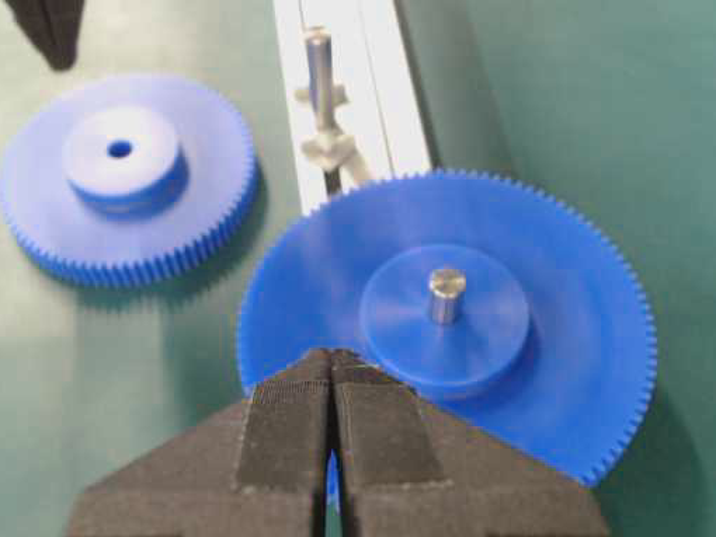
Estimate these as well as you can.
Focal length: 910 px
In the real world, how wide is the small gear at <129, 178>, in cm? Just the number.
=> 11.7
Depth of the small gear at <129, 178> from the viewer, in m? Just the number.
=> 0.408
